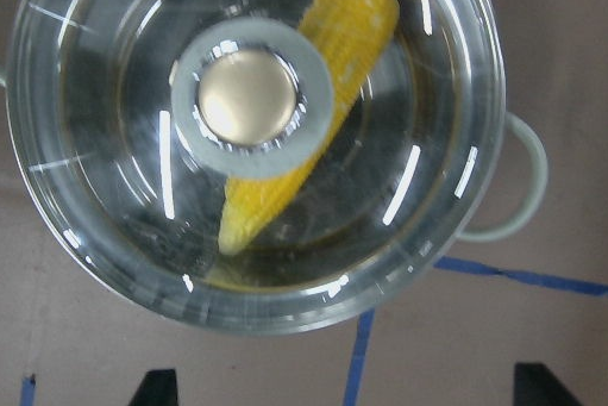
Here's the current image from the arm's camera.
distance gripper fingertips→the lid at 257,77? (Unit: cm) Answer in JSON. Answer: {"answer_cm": 11}
